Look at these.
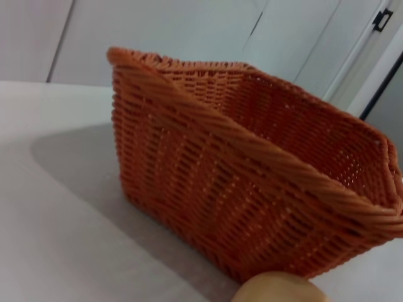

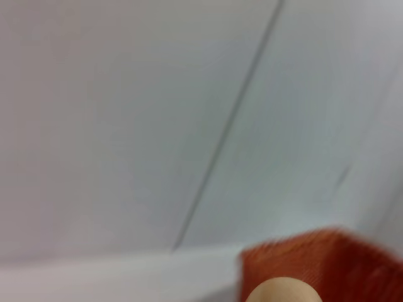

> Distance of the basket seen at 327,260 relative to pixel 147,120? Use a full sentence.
The distance from pixel 147,120 to the basket seen at 327,260 is 318 mm.
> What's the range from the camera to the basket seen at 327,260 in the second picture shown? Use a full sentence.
Measured from the camera, the basket seen at 327,260 in the second picture shown is 522 mm away.
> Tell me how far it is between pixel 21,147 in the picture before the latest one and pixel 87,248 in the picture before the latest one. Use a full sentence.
The vector from pixel 21,147 in the picture before the latest one to pixel 87,248 in the picture before the latest one has a length of 114 mm.
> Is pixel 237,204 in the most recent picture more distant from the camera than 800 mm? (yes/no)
No
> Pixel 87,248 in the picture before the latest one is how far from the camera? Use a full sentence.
Relative to the camera, pixel 87,248 in the picture before the latest one sits at a depth of 239 mm.
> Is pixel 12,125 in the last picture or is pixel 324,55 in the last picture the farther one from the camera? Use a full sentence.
Of the pair pixel 12,125 in the last picture and pixel 324,55 in the last picture, the one farther out is pixel 324,55 in the last picture.
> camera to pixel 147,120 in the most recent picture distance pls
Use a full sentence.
Relative to the camera, pixel 147,120 in the most recent picture sits at a depth of 387 mm.
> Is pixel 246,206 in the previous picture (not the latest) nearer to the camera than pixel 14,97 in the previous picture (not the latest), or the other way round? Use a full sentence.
When pixel 14,97 in the previous picture (not the latest) and pixel 246,206 in the previous picture (not the latest) are compared by distance to the camera, the closer is pixel 246,206 in the previous picture (not the latest).
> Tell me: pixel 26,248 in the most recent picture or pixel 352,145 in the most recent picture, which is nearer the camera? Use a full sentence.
Pixel 26,248 in the most recent picture and pixel 352,145 in the most recent picture differ in depth, and the closer of them is pixel 26,248 in the most recent picture.
